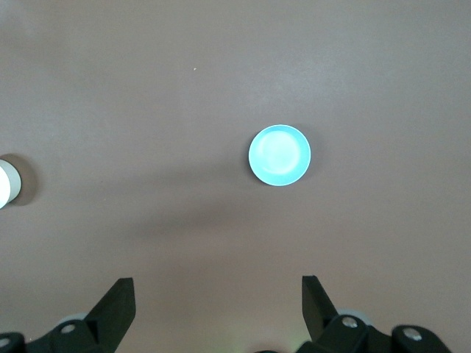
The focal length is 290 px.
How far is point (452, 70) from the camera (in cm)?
54.0
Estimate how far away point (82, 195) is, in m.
0.634
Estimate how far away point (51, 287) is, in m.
0.683
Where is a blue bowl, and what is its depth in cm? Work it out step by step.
Location: (280, 150)
Opposite edges: (249, 155), (310, 155)
Span in pixels = 310 - 249 = 61 px
True span ≈ 12.1 cm
Depth = focal length · true span / span in pixels = 290 · 12.1 / 61 = 57.5 cm
